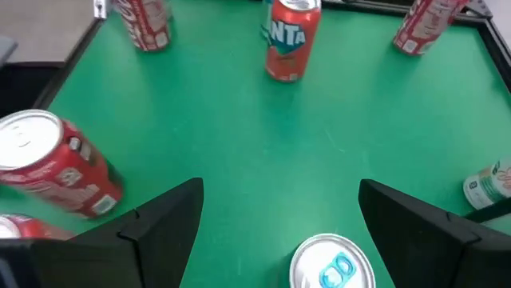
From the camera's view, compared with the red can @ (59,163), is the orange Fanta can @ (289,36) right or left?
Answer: Right
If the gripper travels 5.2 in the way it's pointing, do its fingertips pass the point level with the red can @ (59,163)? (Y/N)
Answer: Y
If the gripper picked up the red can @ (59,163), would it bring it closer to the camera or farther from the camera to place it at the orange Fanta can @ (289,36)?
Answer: Farther
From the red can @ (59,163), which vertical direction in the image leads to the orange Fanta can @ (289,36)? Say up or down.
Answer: Up
